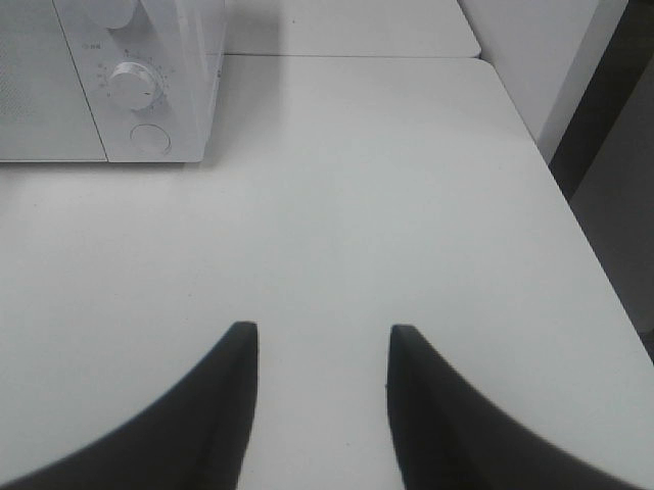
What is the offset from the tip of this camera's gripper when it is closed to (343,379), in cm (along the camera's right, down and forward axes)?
(1.2, 8.1, 25.6)

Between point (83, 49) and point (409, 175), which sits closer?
point (83, 49)

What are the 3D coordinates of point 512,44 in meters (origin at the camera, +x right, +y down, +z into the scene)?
(0.233, -0.230, 0.649)

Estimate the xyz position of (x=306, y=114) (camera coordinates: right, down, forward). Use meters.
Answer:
(-0.025, -0.131, 0.599)

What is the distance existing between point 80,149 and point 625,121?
1.13m

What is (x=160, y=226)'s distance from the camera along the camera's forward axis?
474mm

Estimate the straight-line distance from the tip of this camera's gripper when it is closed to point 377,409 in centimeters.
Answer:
26.2

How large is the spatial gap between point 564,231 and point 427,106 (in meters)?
0.22

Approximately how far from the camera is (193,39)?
465mm

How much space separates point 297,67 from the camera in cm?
66.6

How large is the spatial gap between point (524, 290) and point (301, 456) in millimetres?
229

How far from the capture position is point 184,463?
0.06m

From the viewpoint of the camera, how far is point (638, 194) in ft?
3.65

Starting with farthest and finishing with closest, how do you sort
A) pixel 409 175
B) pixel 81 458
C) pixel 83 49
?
pixel 409 175 → pixel 83 49 → pixel 81 458

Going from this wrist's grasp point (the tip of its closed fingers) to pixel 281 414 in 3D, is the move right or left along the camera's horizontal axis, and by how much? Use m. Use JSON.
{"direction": "left", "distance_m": 0.032}

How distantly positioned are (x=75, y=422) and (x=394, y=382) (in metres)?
0.32

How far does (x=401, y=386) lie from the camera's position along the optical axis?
0.11 m

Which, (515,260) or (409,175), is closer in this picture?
(515,260)

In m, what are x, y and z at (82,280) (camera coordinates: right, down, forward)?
(-0.205, 0.045, 0.430)

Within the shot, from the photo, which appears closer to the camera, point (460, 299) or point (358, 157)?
point (460, 299)

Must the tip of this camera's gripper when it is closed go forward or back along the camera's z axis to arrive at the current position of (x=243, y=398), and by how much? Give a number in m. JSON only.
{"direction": "back", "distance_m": 0.022}

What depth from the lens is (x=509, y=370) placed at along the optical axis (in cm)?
38.5

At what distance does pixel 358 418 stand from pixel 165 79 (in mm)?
320

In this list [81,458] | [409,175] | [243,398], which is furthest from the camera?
[409,175]

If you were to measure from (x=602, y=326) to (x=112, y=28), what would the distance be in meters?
0.45

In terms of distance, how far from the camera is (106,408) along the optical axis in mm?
358

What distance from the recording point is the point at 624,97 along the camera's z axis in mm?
1116
